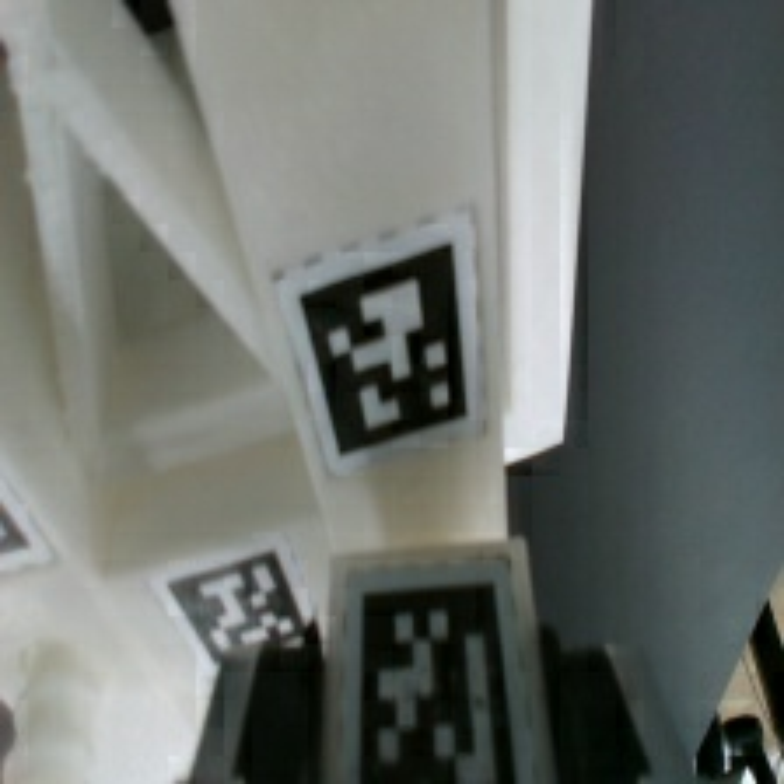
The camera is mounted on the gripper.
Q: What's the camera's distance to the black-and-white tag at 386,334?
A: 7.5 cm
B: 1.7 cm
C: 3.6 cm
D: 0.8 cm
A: A
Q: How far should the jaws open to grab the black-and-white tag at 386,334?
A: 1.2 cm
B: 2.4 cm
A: B
